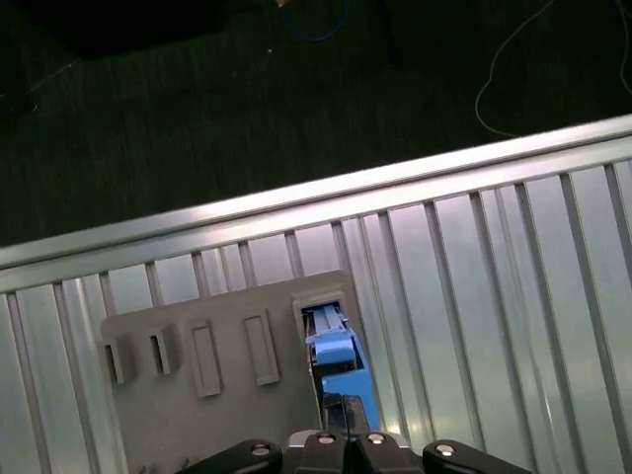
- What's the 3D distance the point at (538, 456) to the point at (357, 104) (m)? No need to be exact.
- 1.02 metres
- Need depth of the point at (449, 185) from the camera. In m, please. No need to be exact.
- 0.33 metres
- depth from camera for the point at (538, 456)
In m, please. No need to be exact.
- 0.32 metres
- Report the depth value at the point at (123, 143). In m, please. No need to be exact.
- 1.14 metres
